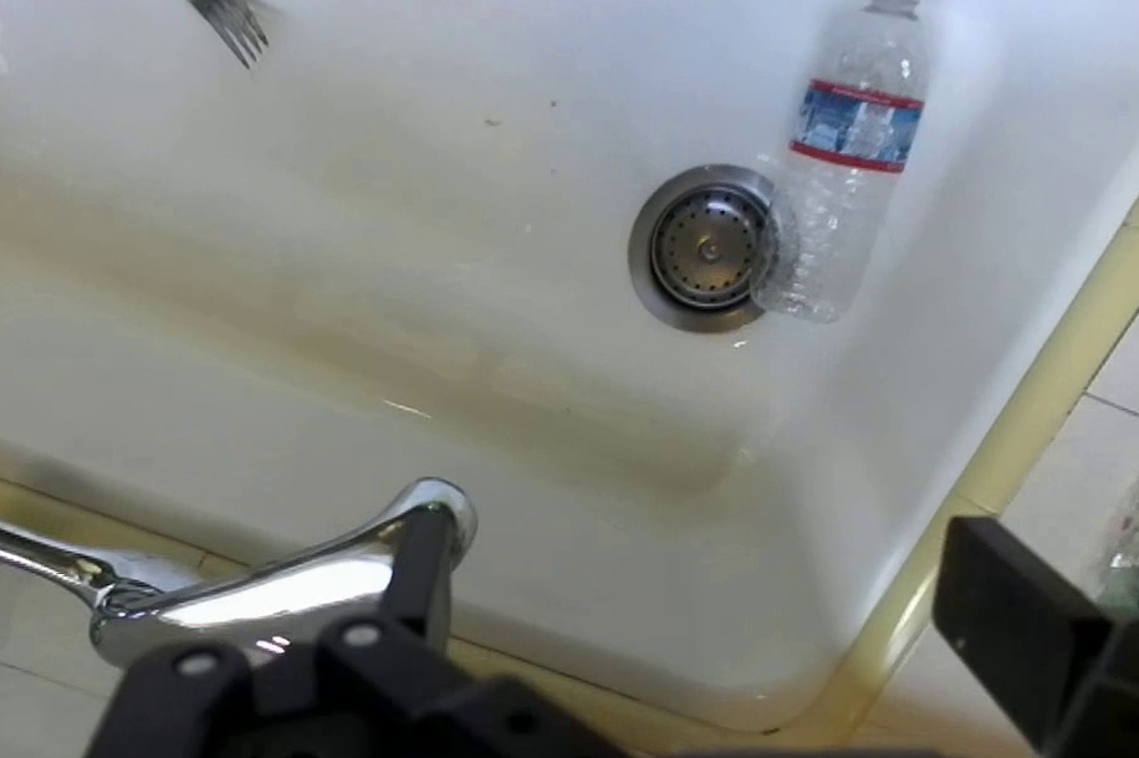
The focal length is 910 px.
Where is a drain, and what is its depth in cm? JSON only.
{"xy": [706, 228], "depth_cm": 60.6}
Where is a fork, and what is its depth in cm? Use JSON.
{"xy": [248, 39], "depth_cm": 57.5}
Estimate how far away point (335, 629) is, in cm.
11.5
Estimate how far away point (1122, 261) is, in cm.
44.0
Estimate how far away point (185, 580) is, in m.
0.368
